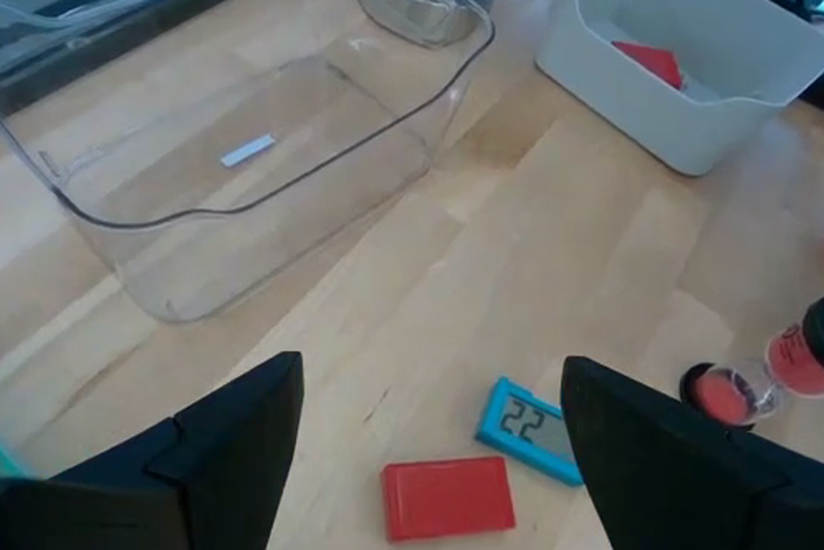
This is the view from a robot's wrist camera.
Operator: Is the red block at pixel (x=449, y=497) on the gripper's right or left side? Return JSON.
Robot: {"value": "right"}
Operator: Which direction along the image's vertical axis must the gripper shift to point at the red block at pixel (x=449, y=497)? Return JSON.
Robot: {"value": "down"}
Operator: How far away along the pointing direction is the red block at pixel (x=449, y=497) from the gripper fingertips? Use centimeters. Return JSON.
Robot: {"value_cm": 11.2}
